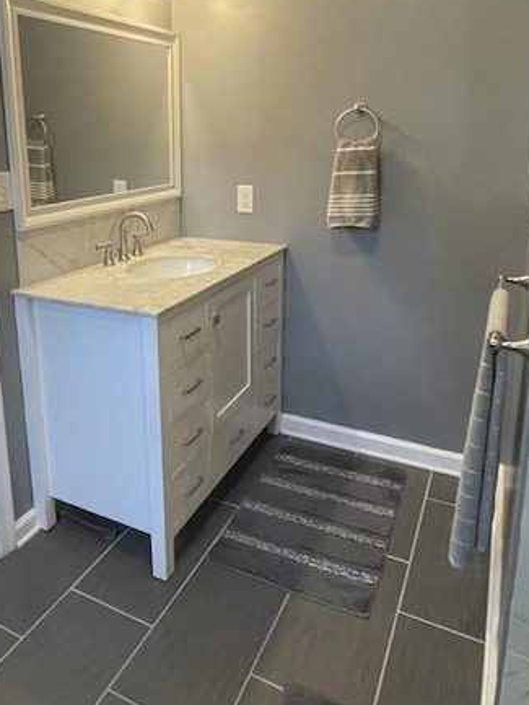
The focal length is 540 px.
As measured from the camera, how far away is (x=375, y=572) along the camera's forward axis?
1965mm

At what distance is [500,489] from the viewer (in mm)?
2295

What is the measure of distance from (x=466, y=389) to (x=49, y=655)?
1709mm

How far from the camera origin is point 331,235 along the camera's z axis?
7.47 ft

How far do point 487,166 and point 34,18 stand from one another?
5.41 feet

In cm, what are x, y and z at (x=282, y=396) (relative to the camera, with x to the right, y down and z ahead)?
(6, 17, 262)

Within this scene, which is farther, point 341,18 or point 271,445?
point 271,445

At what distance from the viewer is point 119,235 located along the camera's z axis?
2.12 metres

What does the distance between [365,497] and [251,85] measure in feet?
5.63

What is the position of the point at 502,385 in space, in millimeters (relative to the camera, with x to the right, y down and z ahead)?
(539, 54, 1402)

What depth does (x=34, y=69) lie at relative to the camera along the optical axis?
1.56m

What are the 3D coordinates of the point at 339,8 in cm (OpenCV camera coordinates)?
(29, -133, 195)

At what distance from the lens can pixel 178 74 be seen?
2237 millimetres

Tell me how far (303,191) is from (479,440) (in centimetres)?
125

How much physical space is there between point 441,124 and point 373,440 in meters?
1.32

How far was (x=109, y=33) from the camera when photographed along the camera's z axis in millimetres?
1840

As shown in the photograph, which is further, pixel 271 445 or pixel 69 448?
pixel 271 445

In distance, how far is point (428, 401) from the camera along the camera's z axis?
239 centimetres

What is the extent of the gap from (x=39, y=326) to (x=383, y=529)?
4.57ft

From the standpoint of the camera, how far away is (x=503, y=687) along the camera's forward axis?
142 cm

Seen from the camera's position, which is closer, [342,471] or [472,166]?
[472,166]
